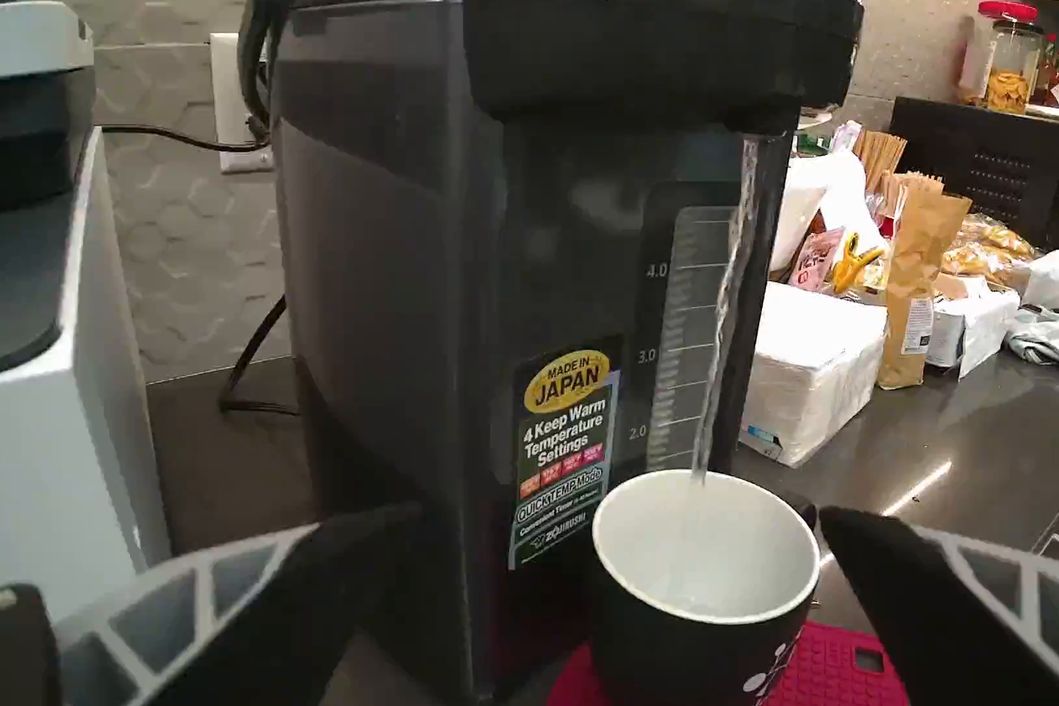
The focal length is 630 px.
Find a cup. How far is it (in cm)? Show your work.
Location: (693, 646)
Endpoints: (591, 606), (808, 611)
Size in pixels = √((808 - 591)² + (611 - 606)²) = 217 px
Physical size ≈ 8.4 cm
Depth = focal length × physical size / size in pixels = 630 × 8.4 / 217 = 24.4 cm
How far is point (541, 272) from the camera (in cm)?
22.4
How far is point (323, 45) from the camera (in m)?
0.215
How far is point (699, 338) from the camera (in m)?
0.301
